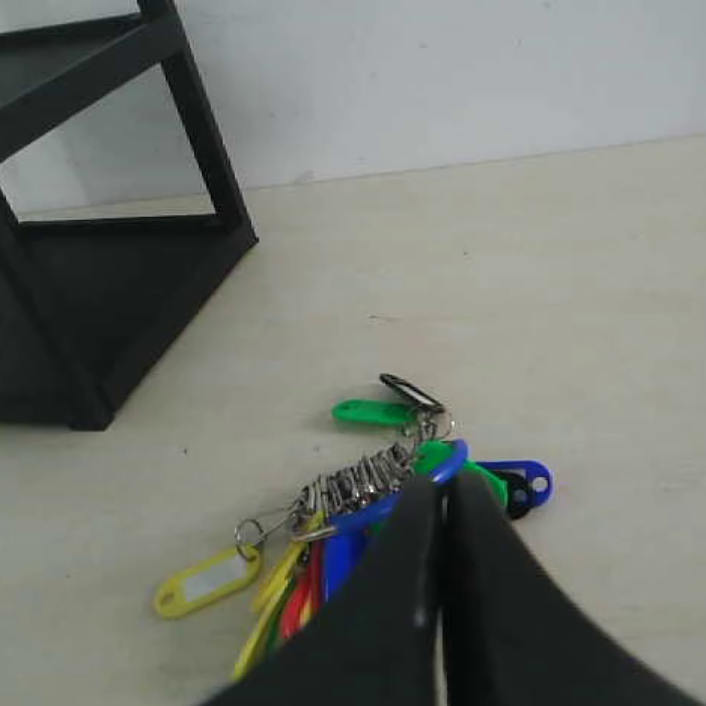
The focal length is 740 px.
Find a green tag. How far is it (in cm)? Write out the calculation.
Location: (356, 410)
Opposite edges: (333, 409), (414, 417)
Span in the image = √((414 − 333)² + (417 − 409)²) = 81 px
Real span ≈ 4.7 cm
Depth = focal length × real span ÷ span in the image = 740 × 4.7 ÷ 81 = 42.9 cm
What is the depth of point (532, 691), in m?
0.063
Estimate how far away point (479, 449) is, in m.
0.381
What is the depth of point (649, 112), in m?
0.638
